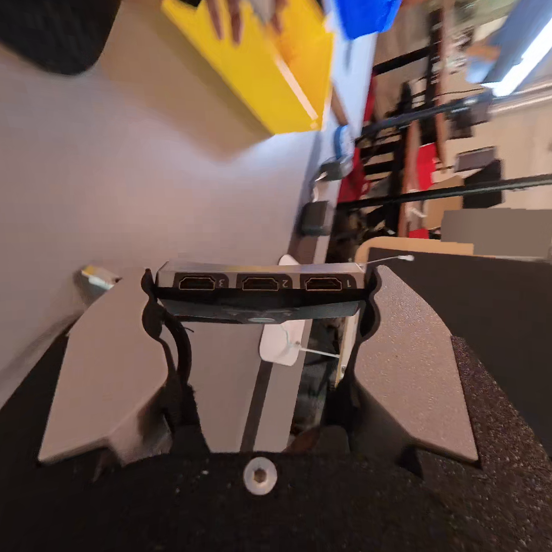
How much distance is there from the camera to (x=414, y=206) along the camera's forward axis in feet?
6.578

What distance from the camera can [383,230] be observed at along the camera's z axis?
1.936 metres

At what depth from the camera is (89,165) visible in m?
0.284

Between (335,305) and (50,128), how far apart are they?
309mm

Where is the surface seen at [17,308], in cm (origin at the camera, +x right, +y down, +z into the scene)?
(-22.7, 2.9, 23.9)

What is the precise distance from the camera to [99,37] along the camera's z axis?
27.4cm

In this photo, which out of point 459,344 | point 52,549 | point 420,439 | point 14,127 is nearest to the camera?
point 52,549

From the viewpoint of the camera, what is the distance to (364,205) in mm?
1760

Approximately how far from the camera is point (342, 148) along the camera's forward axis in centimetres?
80.9

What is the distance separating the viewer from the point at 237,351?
19.40 inches

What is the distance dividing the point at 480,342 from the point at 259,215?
16.75 inches

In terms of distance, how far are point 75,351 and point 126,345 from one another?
13 millimetres

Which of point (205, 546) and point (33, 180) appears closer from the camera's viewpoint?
point (205, 546)

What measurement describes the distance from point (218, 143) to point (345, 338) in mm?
387

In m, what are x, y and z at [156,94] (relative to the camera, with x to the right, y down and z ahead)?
(-0.148, -0.223, 0.346)

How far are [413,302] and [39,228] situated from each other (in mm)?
309

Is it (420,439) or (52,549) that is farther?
(420,439)

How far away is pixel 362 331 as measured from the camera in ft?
0.342

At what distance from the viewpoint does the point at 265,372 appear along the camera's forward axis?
0.569m

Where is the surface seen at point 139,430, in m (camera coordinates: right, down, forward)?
(-0.031, 0.035, 0.063)

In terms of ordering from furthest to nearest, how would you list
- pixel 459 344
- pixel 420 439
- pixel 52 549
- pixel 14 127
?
pixel 14 127, pixel 459 344, pixel 420 439, pixel 52 549

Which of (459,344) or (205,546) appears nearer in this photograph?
(205,546)

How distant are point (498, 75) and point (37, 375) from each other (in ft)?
3.264
